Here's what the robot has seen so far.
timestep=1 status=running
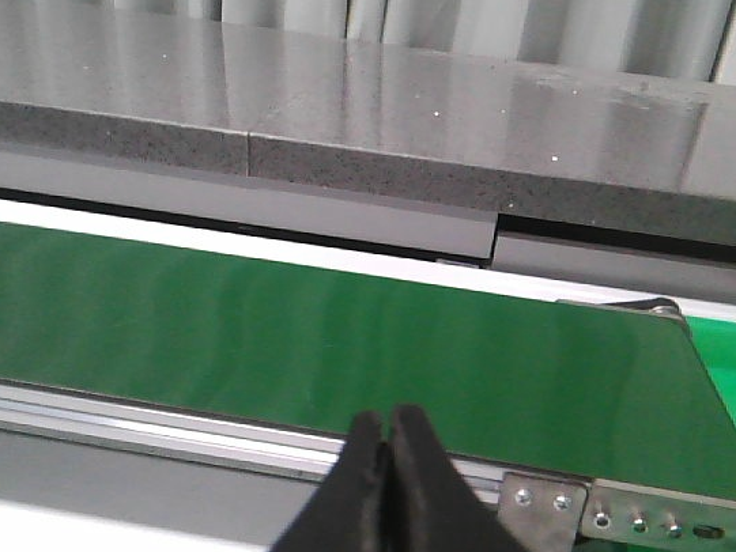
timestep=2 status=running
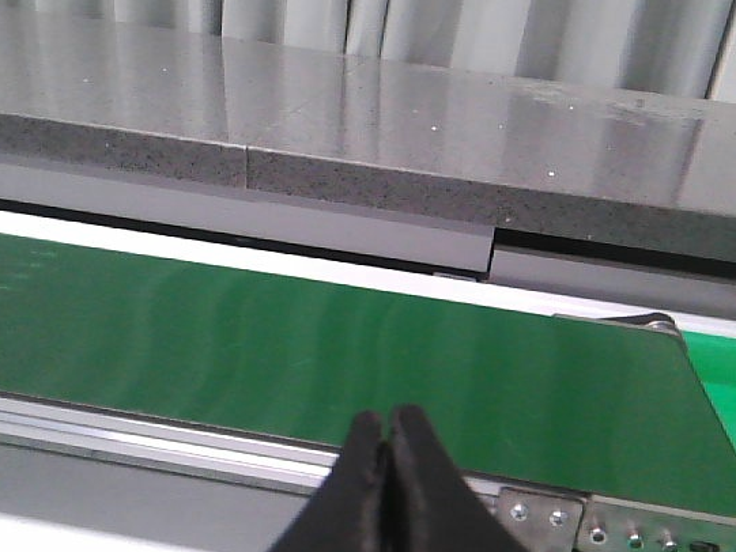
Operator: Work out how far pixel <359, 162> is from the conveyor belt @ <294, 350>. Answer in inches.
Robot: Roughly 10.4 inches
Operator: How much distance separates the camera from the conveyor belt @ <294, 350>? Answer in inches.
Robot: Roughly 13.8 inches
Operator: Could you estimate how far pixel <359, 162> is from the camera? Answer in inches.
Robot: Roughly 22.6 inches
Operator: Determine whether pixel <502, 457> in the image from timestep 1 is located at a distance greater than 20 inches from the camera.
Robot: No
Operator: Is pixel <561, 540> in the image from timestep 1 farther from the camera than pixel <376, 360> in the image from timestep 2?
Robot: No
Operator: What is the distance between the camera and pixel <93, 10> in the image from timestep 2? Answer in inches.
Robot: Roughly 47.7 inches
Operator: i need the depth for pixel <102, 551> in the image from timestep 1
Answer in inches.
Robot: Roughly 12.2 inches
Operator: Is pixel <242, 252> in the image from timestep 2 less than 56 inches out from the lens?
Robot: Yes
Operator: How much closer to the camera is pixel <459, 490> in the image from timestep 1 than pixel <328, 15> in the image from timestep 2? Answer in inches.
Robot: 40.6 inches
